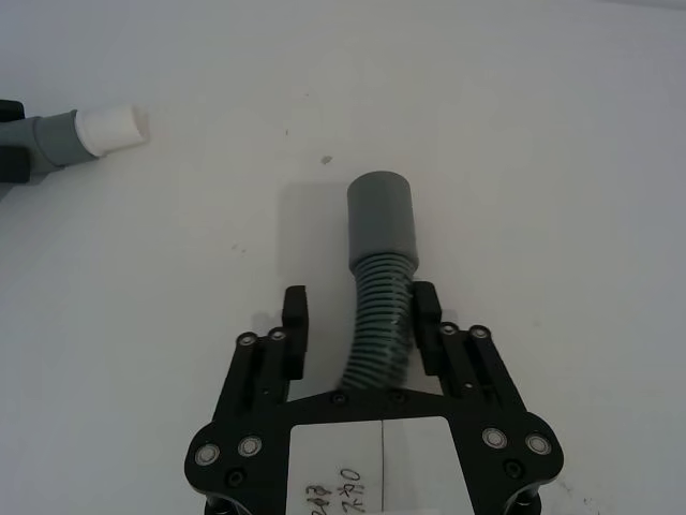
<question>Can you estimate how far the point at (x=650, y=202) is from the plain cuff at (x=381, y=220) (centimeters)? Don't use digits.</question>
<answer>twelve centimetres</answer>
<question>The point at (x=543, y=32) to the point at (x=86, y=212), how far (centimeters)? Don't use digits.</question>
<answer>twenty-seven centimetres</answer>
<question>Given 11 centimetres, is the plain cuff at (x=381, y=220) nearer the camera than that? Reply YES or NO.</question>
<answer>NO</answer>
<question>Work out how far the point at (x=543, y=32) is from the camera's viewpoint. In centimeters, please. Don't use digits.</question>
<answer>twenty-four centimetres</answer>
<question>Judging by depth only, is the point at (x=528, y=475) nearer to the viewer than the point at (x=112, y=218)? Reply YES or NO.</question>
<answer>YES</answer>
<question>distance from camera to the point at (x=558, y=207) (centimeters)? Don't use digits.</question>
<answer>nineteen centimetres</answer>
